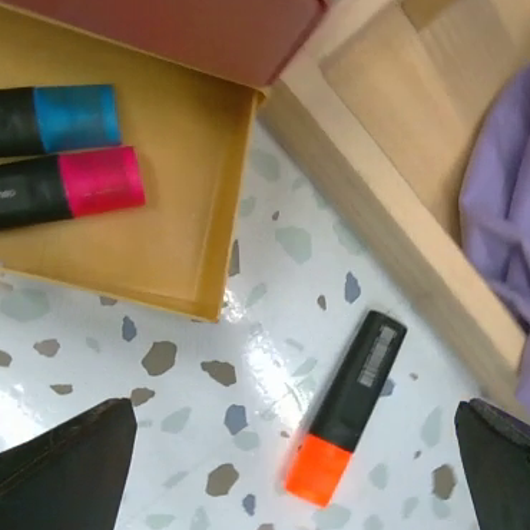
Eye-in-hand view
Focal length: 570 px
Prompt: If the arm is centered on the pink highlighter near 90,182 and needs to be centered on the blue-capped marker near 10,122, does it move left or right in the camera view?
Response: Left

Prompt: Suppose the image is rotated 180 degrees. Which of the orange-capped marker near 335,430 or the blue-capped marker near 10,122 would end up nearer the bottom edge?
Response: The blue-capped marker

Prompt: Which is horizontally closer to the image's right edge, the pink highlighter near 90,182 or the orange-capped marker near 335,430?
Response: The orange-capped marker

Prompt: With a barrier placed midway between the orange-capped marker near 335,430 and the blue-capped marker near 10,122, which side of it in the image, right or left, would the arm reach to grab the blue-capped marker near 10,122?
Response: Left

